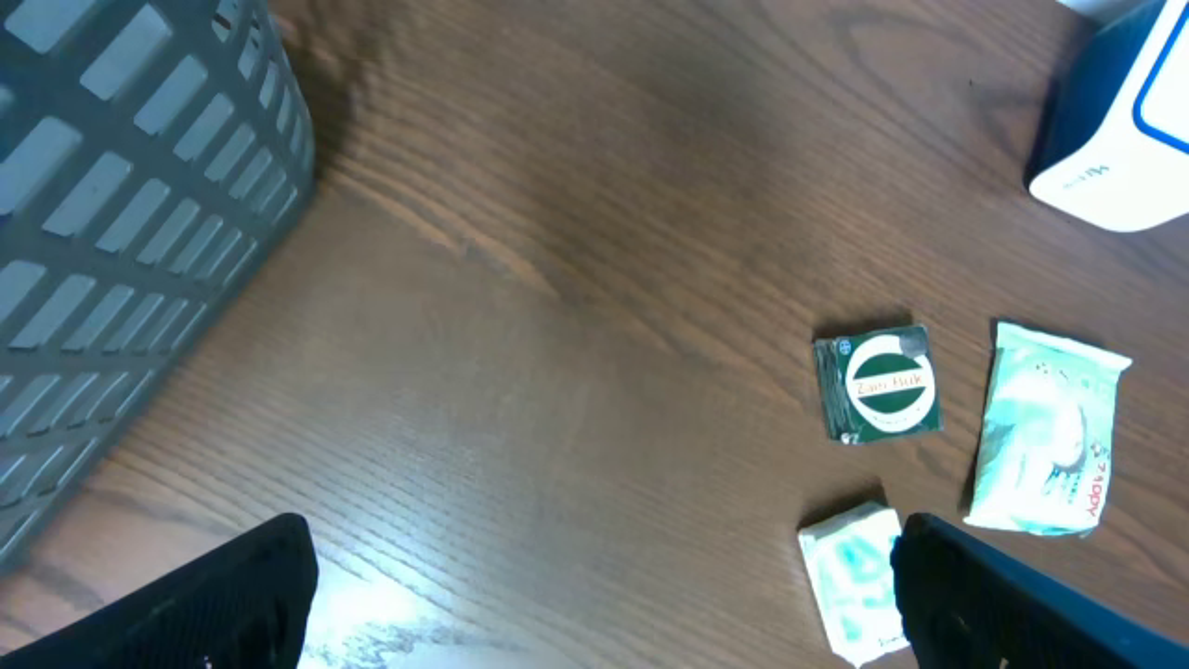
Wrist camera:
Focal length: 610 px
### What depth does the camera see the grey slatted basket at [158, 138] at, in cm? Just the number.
17.5

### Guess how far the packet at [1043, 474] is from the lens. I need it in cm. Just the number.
35.2

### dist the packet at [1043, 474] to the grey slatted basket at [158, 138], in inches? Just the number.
17.8

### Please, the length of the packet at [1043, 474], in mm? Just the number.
126

